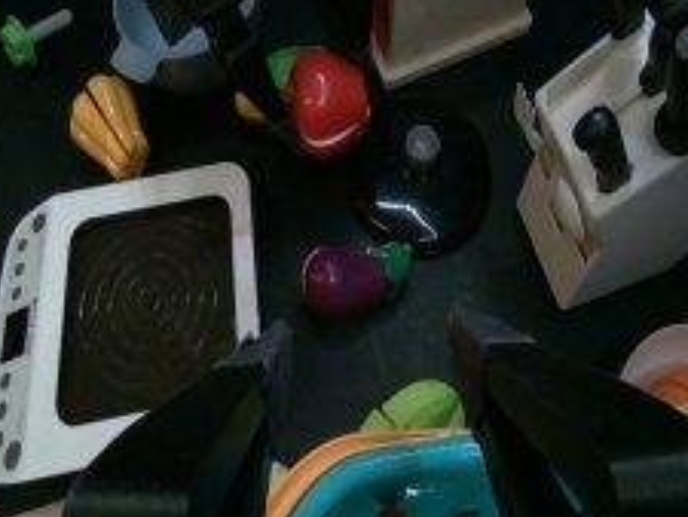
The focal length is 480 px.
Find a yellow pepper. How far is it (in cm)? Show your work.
Pixel: (108, 114)
Edge pixels: (72, 140), (138, 117)
Apparent size = sqrt((138 - 72)^2 + (140 - 117)^2) = 70 px
Real size ≈ 5.5 cm
Distance = focal length * real size / apparent size = 480 * 5.5 / 70 = 37.7 cm
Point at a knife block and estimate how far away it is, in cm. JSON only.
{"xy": [643, 218], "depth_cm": 27.2}
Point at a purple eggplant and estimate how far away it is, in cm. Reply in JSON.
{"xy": [347, 276], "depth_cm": 32.4}
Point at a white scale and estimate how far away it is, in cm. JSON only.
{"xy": [126, 304], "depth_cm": 32.7}
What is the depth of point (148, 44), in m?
0.44
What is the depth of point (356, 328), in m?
0.35
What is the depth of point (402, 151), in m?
0.39
